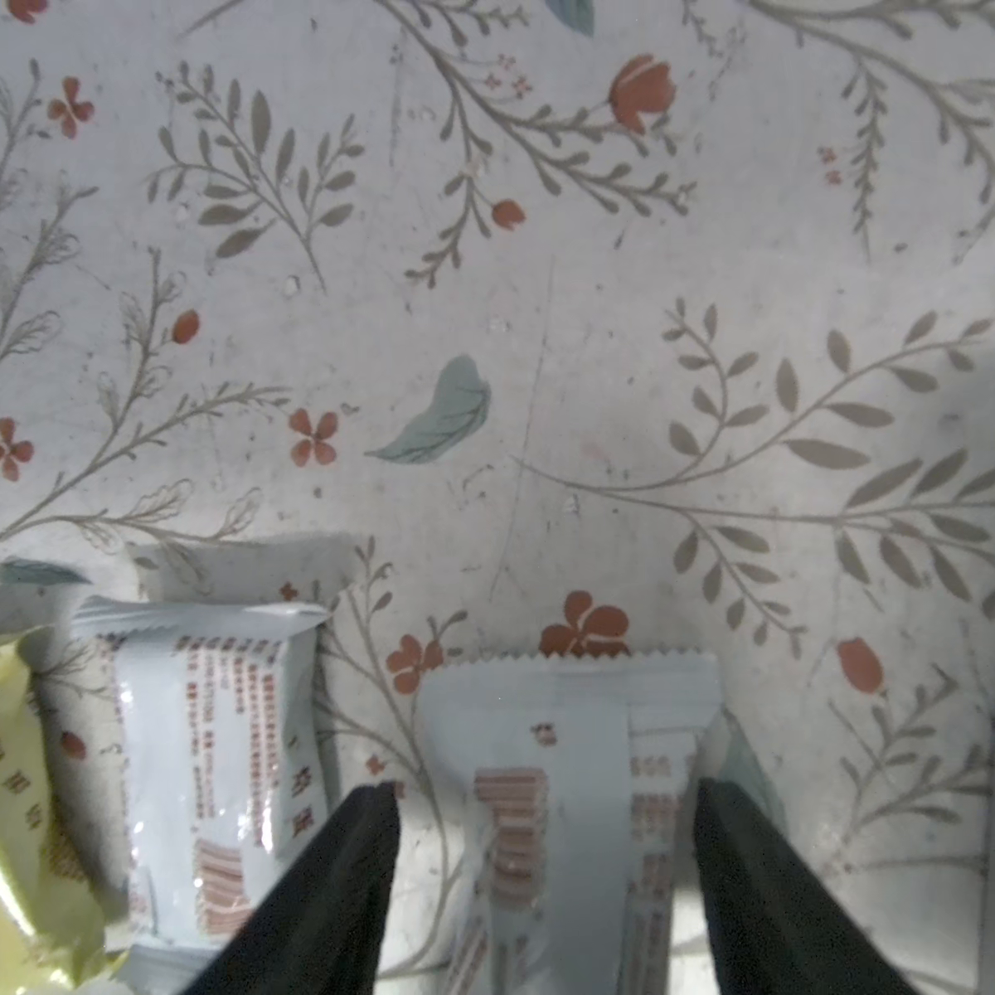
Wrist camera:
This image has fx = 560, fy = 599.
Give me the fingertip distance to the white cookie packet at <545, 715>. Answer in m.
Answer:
0.015 metres
